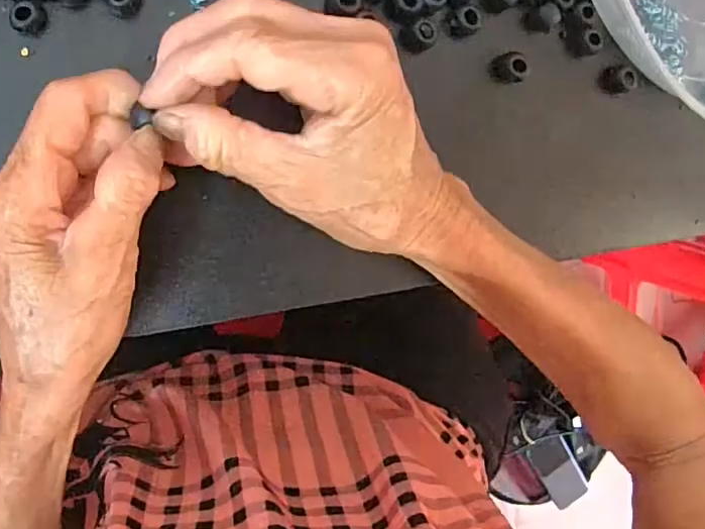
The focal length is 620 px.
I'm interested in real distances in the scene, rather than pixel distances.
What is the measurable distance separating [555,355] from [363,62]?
0.560ft

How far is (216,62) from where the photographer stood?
19.3 centimetres

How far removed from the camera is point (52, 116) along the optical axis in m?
0.19

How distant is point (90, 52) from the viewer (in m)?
0.24

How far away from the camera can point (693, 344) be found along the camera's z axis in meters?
1.35

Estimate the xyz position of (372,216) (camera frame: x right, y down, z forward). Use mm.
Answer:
(7, -17, 221)

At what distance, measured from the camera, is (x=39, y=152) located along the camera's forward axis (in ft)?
0.62

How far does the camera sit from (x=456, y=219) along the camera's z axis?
0.24 metres

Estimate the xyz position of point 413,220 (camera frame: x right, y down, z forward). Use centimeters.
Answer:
(2.3, -1.6, 23.2)

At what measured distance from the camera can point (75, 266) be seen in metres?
0.19

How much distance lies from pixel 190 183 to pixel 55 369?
103 millimetres

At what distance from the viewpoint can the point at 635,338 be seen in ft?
0.92

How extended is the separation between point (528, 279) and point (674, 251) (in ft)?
2.84

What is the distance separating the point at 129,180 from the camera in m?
0.20

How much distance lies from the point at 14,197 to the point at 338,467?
216mm

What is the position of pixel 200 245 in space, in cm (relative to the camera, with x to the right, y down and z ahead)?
(-6.7, -0.8, 27.0)
